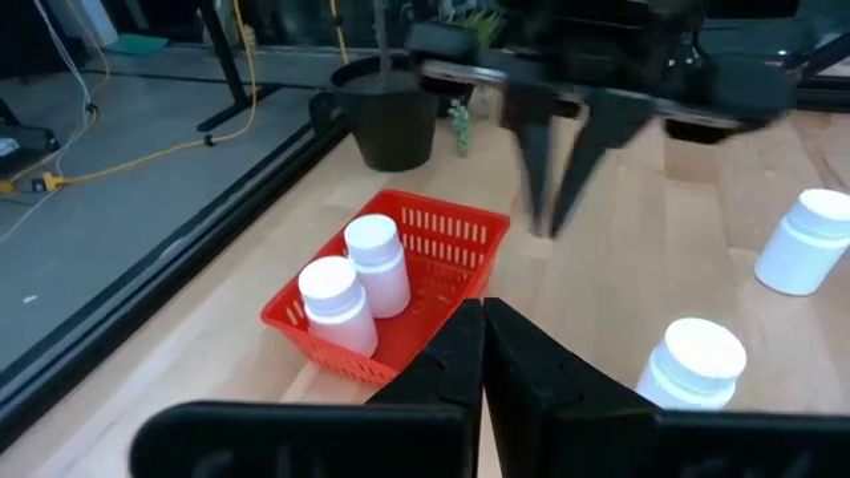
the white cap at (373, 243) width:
4 cm.
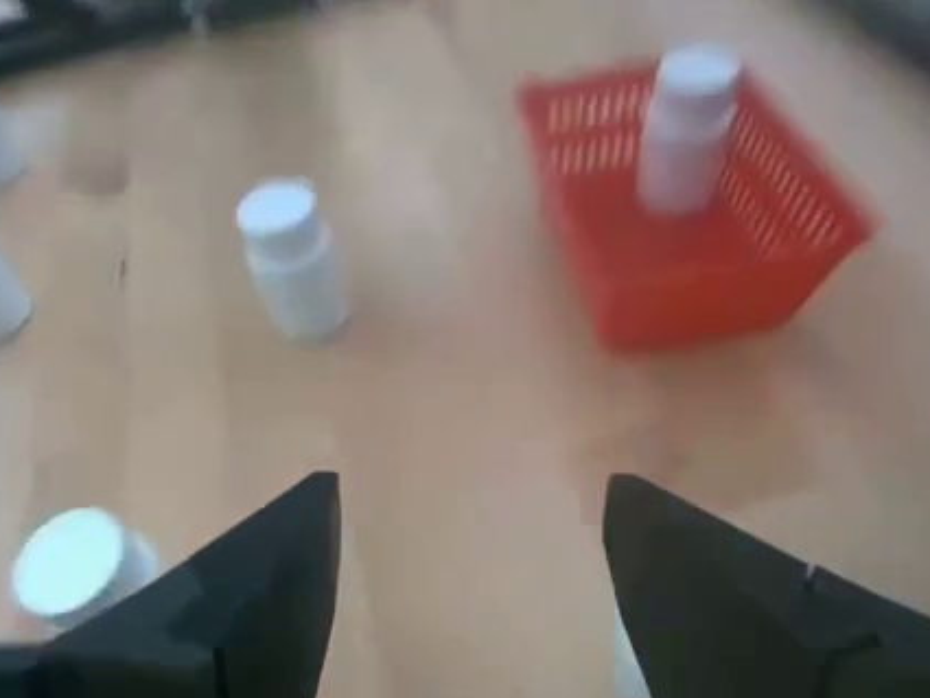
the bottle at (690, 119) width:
4 cm.
